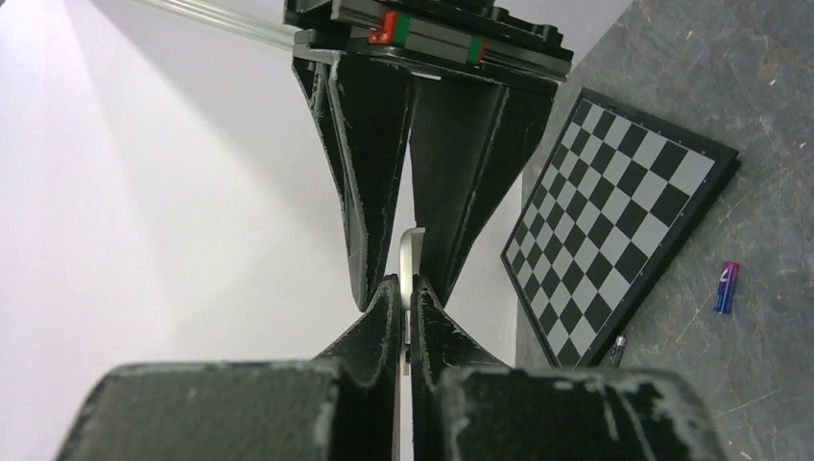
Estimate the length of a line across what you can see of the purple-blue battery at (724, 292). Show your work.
Real size: about 4.5 cm
Edges: (721, 313), (731, 262)
Size in pixels = sqrt((731 - 721)^2 + (313 - 262)^2) = 52 px
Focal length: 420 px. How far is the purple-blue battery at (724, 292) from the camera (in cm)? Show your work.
Depth = focal length * real size / size in pixels = 420 * 4.5 / 52 = 36.3 cm
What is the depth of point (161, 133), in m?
0.647
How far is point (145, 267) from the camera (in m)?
0.590
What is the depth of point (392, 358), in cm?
7.9
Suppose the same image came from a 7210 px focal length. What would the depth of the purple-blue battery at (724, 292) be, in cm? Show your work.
Depth = focal length * real size / size in pixels = 7210 * 4.5 / 52 = 623.9 cm
